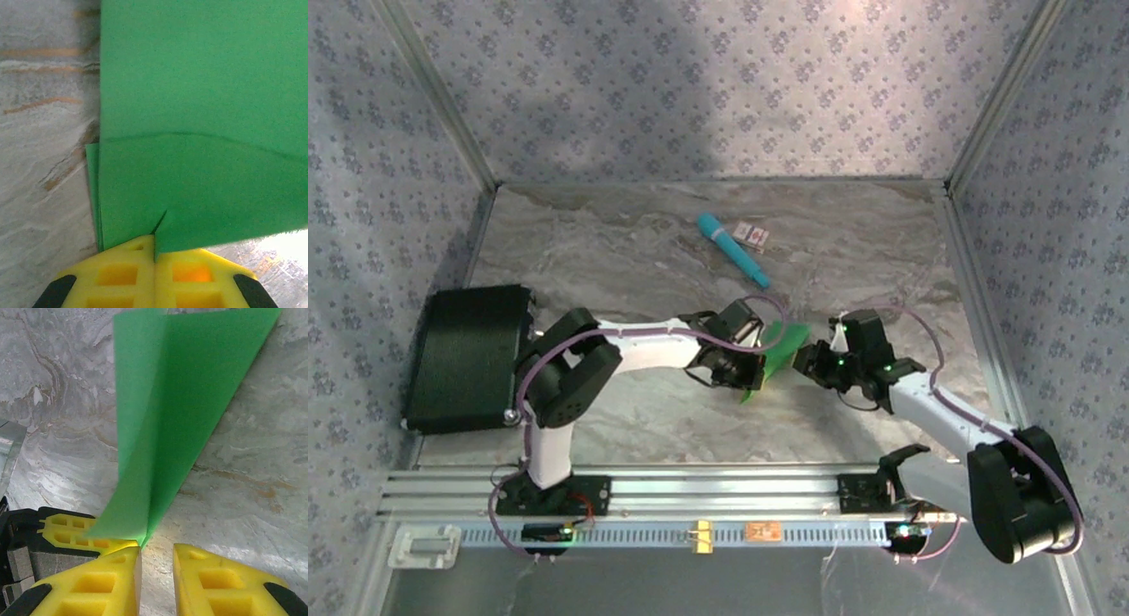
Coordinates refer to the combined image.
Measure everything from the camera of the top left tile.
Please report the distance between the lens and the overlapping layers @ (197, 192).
I'd estimate 0.10 metres.
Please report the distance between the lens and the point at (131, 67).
I'd estimate 0.07 metres.
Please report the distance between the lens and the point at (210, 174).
I'd estimate 0.10 metres.
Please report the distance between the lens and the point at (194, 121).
I'd estimate 0.09 metres.
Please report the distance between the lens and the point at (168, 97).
I'd estimate 0.08 metres.
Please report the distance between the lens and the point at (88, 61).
I'd estimate 0.07 metres.
